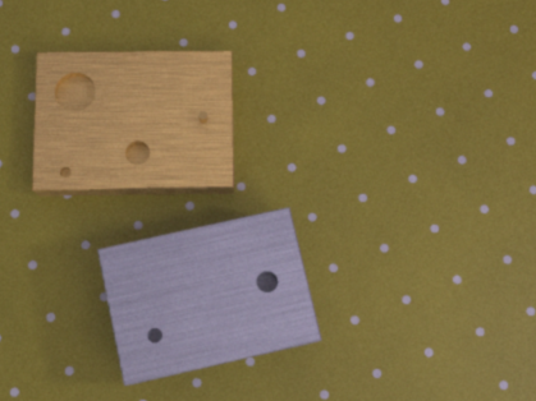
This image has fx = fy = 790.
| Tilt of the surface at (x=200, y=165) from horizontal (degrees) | 0 deg |
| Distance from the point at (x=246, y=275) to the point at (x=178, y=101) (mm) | 94 millimeters |
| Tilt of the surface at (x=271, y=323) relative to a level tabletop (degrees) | 0 deg |
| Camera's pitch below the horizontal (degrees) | 78 deg |
